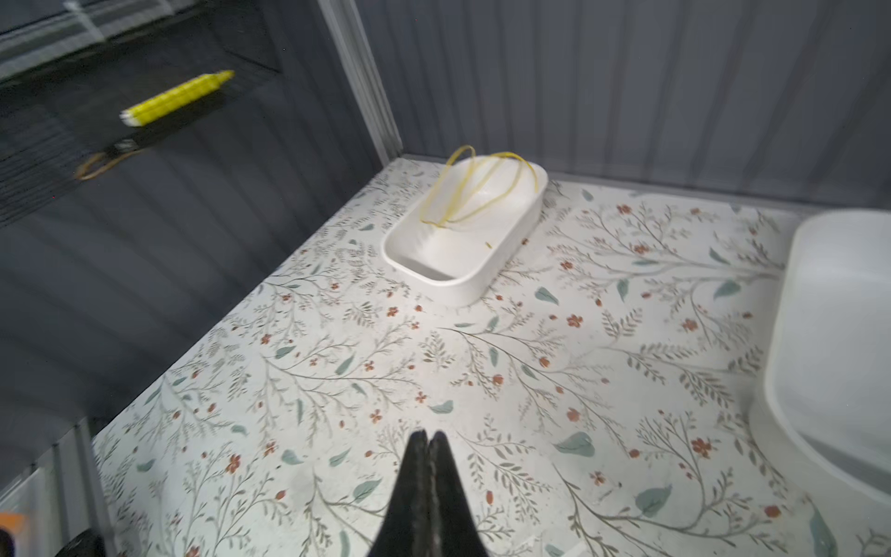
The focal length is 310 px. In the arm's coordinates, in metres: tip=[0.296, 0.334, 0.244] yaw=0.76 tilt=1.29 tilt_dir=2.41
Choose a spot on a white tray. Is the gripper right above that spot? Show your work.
White tray: pixel (463, 284)
Where the gripper would land: (503, 556)
Offset right in the picture ≈ -0.001 m
Offset up in the picture ≈ 0.221 m
Picture right, in the arm's axes = (cos(yaw), sin(yaw)) = (cos(0.76), sin(0.76)) = (0.725, 0.689)
Picture up, in the arm's axes = (-sin(yaw), cos(yaw)) = (-0.689, 0.725)
Move = offset right × picture right + offset up × picture up = -0.001 × (0.725, 0.689) + 0.221 × (-0.689, 0.725) = (-0.153, 0.160) m
Goal = tip + move = (0.296, 0.334) + (-0.153, 0.160) = (0.143, 0.494) m
Length of the move = √((-0.153)² + 0.160²) = 0.221 m
Lined up (within 0.02 m)? 0.221 ≥ 0.02, so no
